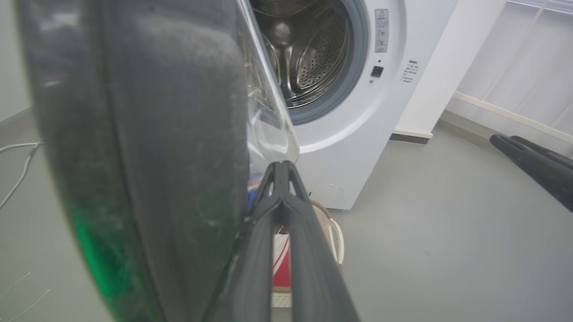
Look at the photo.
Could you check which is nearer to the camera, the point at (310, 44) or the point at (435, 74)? The point at (310, 44).
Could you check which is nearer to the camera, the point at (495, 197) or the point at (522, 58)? The point at (495, 197).
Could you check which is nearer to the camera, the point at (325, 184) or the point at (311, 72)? The point at (325, 184).
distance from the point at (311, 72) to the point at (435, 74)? About 69.7 cm.
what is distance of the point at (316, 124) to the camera About 57.1 cm.
